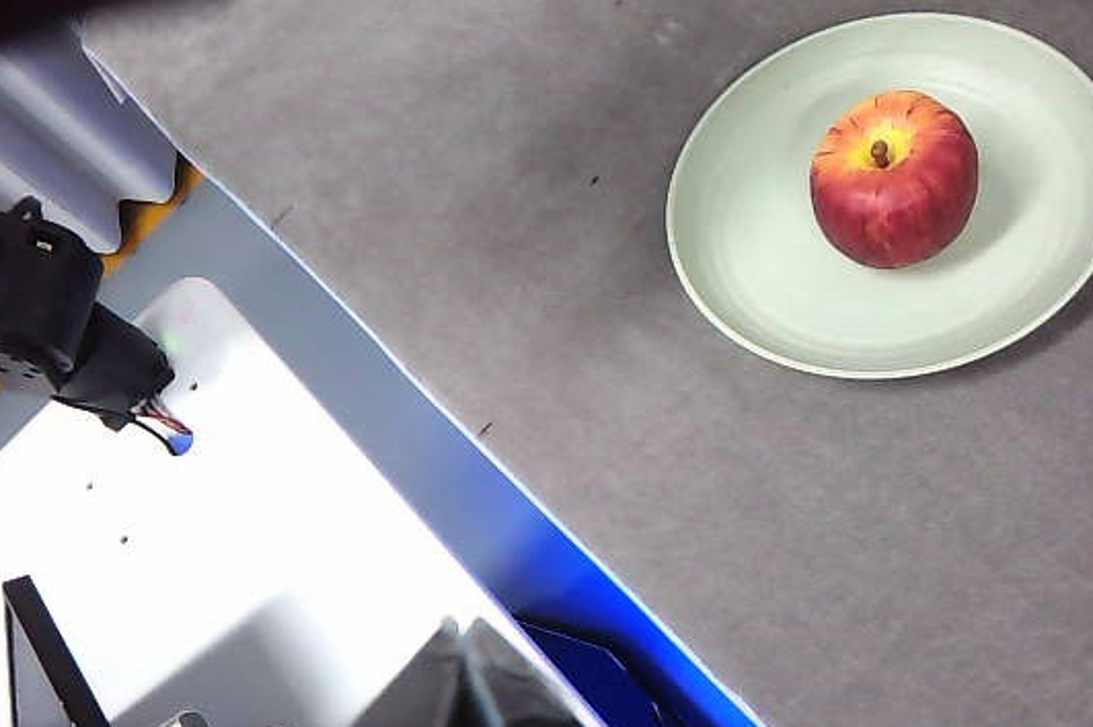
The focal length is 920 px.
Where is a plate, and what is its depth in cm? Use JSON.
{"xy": [757, 261], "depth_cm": 47.8}
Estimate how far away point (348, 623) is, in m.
0.50
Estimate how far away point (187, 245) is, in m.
1.67
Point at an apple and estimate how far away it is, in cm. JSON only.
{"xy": [892, 179], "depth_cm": 39.5}
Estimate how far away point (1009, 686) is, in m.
0.38
